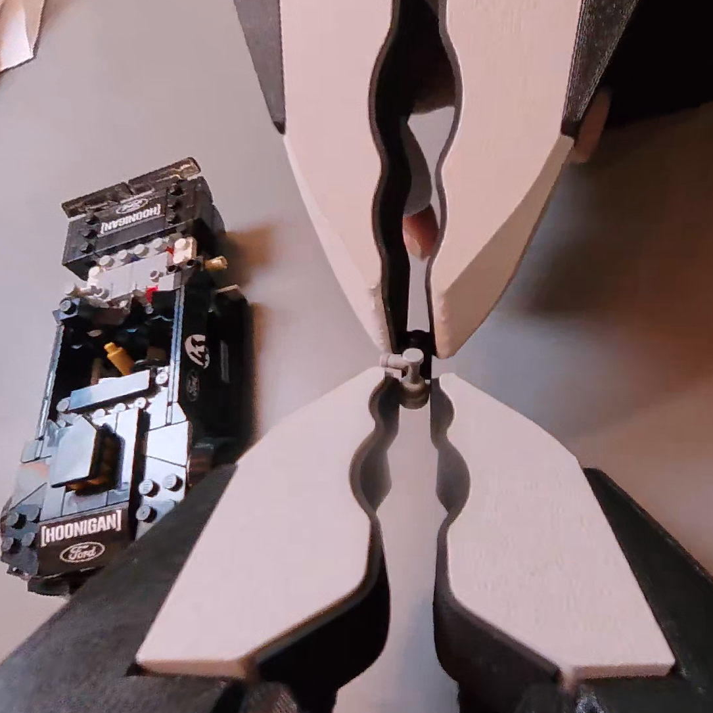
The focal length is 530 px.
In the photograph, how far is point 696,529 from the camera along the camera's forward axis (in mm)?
129

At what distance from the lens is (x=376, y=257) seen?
0.410ft

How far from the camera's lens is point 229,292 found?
0.224 m

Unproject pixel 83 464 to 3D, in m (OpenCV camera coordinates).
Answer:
(-0.081, 0.035, 0.169)

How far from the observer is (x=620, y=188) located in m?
0.194

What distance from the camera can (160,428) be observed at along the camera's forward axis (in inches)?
6.99

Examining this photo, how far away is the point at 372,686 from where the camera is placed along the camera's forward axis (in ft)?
0.455

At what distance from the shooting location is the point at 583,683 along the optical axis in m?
0.055

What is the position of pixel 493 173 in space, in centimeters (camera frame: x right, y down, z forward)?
(3.0, -3.7, 11.3)

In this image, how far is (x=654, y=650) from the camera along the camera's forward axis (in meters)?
0.057

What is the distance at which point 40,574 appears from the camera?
6.52 inches
